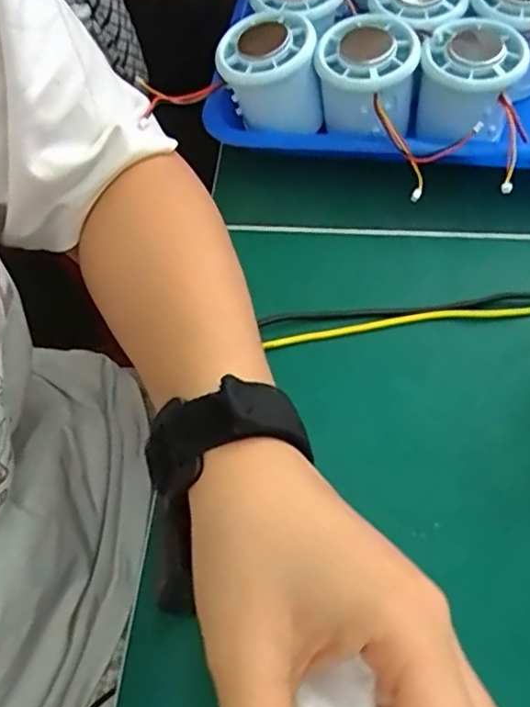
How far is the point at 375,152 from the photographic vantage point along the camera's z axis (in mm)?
355

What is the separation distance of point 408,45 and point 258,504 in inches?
10.88

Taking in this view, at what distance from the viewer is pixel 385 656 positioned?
0.516ft

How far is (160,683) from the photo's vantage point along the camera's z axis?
272 millimetres

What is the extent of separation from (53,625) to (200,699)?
0.515ft

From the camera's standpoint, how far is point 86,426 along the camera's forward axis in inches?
17.93

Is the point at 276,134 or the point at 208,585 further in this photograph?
the point at 276,134

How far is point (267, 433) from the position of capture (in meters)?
0.206

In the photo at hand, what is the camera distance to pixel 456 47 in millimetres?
338

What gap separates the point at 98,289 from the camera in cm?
32.8

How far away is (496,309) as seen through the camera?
1.070ft

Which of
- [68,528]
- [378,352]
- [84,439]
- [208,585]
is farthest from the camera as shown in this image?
[84,439]

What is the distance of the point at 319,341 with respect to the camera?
0.328m

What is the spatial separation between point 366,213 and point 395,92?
0.066 m

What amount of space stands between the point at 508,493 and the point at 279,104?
0.246 meters

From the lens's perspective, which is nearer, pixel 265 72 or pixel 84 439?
pixel 265 72

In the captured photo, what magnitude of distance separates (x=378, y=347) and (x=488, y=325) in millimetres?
58

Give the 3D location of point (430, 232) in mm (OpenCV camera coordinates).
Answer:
(93, -68, 353)

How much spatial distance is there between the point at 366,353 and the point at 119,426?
23.3 cm

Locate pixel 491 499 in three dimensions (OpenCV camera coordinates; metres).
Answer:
(0.107, 0.069, 0.295)

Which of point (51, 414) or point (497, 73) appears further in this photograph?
point (51, 414)

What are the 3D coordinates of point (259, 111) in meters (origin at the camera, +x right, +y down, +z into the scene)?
(-0.003, -0.141, 0.368)

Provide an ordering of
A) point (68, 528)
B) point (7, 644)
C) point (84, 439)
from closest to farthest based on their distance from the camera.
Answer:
point (7, 644)
point (68, 528)
point (84, 439)
